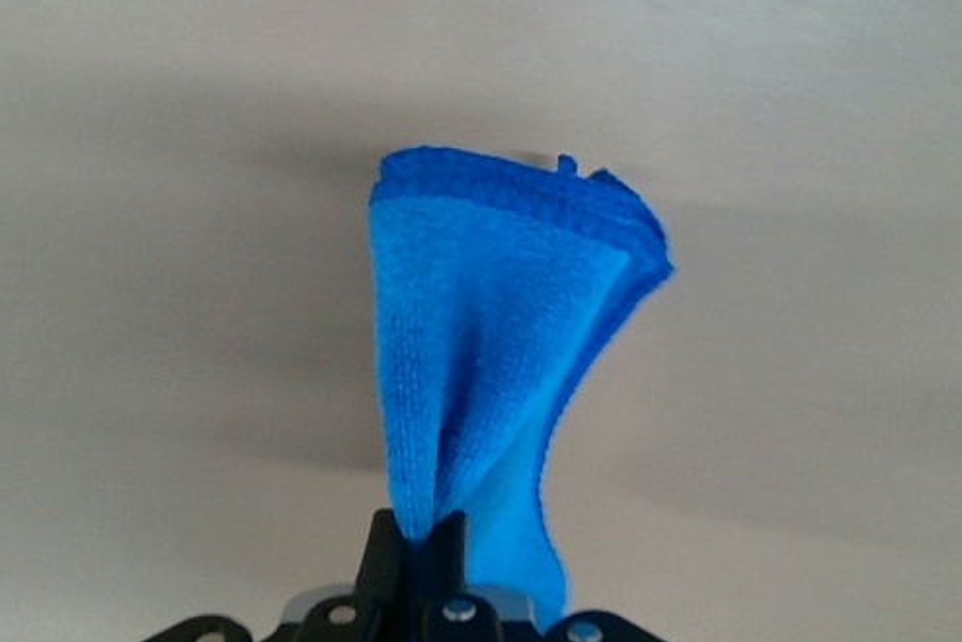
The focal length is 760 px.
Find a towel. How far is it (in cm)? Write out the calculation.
Location: (510, 264)
Endpoints: (425, 537), (542, 168)
Span in the image = √((542 − 425)² + (537 − 168)²) = 387 px
Real span ≈ 7.8 cm
Distance = focal length × real span / span in the image = 760 × 7.8 / 387 = 15.3 cm
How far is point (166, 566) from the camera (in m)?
0.402
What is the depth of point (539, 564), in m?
0.176
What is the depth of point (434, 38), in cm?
31.3
